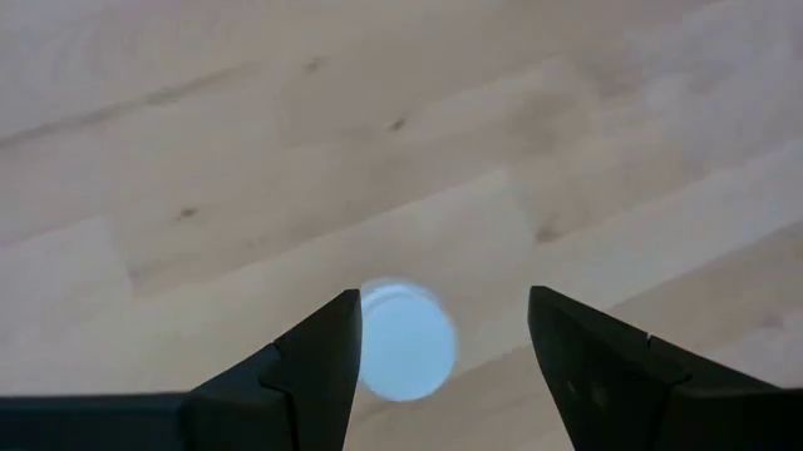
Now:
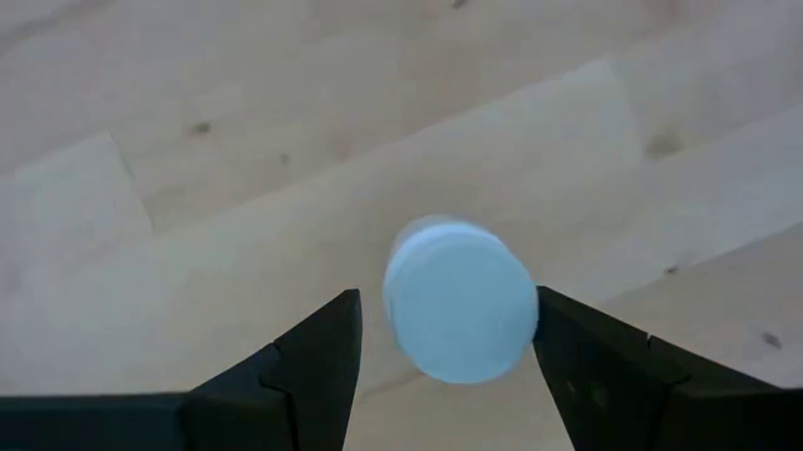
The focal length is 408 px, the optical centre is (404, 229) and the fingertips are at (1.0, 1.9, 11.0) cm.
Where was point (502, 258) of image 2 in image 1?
[437, 311]
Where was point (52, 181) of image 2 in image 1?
[48, 253]
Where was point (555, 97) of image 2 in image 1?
[468, 195]
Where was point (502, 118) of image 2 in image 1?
[430, 210]
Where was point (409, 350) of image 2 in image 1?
[368, 380]
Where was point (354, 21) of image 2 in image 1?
[316, 137]
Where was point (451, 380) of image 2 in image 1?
[399, 398]
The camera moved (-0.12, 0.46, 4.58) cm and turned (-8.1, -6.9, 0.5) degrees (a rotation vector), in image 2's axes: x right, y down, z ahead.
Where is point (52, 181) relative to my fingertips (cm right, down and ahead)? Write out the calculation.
Match in image 1: (48, 253)
Lens distortion: small
Without the rotation = (48, 253) rotated by (8.1, 6.9, -0.5) degrees = (126, 198)
Parallax in x = 126 − 52 = 74 px
Pixels from centre = 126 − 404 = -278 px
Depth = (focal length × move right − pixels from centre × move ahead) ÷ parallax = (408 × (-0.12) − (-278) × 4.58) ÷ 74 = (-48.96 − (-1273.24)) ÷ 74 = 1224.28 ÷ 74 = 16.5 cm
Right of the camera ≈ -14.5 cm
Down from the camera ≈ -2.0 cm
From the fingertips = (right, down, depth) − fingertips = (-14.5, -2.0, 16.5) − (1.0, 1.9, 11.0) = (-15.5, -3.9, 5.5) cm
Between the fingers? no
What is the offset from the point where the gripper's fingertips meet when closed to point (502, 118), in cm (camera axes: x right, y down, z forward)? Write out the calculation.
Match in image 1: (430, 210)
Lens distortion: small
Without the rotation = (430, 210) rotated by (8.1, 6.9, -0.5) degrees = (480, 150)
Parallax in y = 150 − 118 = 32 px
Pixels from centre = 150 − 229 = -79 px
Depth = (focal length × move down − pixels from centre × move ahead) ÷ parallax = (408 × 0.46 − (-79) × 4.58) ÷ 32 = (187.68 − (-361.82)) ÷ 32 = 549.5 ÷ 32 = 17.2 cm
Right of the camera = (x − centre x) × depth ÷ focal length = (502 − 404) × 17.2 ÷ 408 = 4.1 cm
Down from the camera = (y − centre y) × depth ÷ focal length = (118 − 229) × 17.2 ÷ 408 = -4.7 cm
From the fingertips = (right, down, depth) − fingertips = (4.1, -4.7, 17.2) − (1.0, 1.9, 11.0) = (3.1, -6.6, 6.2) cm
Between the fingers? no
